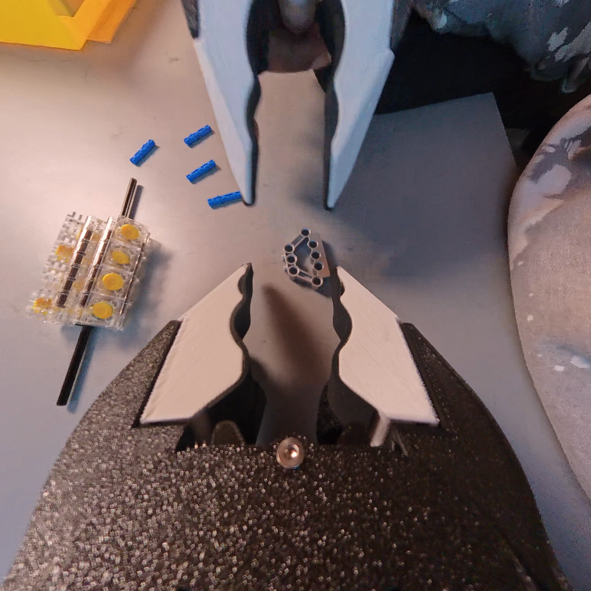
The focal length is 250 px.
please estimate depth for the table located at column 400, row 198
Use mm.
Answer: 183 millimetres.
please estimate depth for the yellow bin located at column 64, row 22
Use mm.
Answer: 204 millimetres.
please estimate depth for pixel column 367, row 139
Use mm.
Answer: 200 millimetres.
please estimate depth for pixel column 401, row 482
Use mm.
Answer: 48 millimetres.
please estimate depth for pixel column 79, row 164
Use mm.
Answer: 190 millimetres.
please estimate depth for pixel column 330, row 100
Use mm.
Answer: 110 millimetres.
